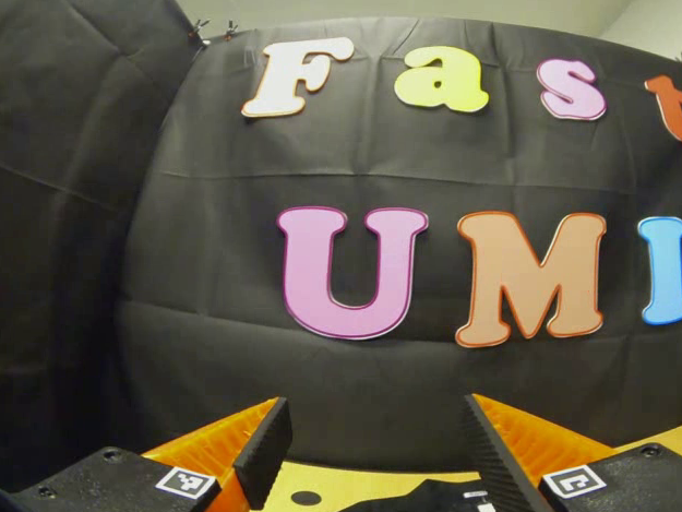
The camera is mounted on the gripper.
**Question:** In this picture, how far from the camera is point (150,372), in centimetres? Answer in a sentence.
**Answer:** The range from the camera to point (150,372) is 69.9 cm.

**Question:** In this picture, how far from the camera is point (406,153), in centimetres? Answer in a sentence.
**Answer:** The range from the camera to point (406,153) is 69.4 cm.

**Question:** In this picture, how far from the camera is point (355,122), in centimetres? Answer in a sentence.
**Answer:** The range from the camera to point (355,122) is 73.5 cm.

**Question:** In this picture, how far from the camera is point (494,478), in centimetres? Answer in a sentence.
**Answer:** The range from the camera to point (494,478) is 9.2 cm.

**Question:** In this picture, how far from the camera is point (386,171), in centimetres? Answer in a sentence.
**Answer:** The range from the camera to point (386,171) is 69.4 cm.

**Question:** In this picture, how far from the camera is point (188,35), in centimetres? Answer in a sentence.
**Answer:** The range from the camera to point (188,35) is 80.4 cm.

